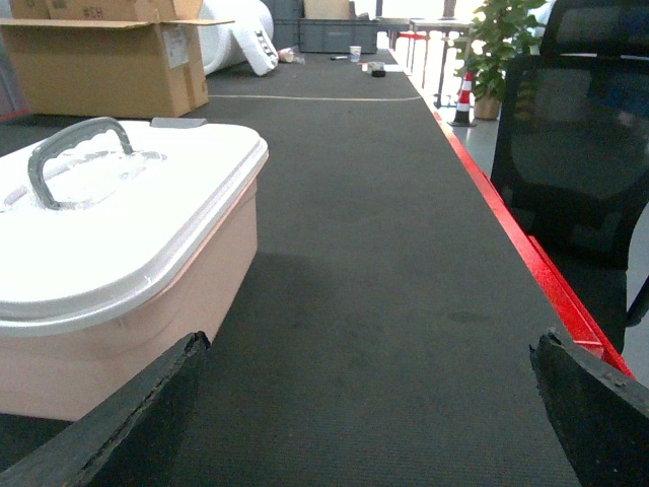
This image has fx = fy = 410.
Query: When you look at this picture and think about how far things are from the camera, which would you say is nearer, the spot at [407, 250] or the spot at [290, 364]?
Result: spot at [290, 364]
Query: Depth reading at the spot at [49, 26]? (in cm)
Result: 100.4
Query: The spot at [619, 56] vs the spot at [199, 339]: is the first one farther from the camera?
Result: yep
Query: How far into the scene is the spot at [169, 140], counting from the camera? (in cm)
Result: 42.7
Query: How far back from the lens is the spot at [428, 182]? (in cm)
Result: 77.5
